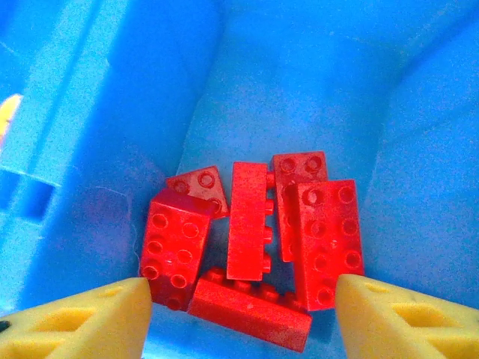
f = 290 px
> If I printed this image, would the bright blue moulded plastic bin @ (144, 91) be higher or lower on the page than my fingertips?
higher
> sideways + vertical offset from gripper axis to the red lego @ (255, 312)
right: 0.7 centimeters, down: 5.6 centimeters
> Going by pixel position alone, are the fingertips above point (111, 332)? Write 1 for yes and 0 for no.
1
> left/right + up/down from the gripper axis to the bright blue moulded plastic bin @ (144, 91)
left: 4.0 centimeters, up: 5.4 centimeters
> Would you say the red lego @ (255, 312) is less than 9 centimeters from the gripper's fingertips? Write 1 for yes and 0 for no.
1
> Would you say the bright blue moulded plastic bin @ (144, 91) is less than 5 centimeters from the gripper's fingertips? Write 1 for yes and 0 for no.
0
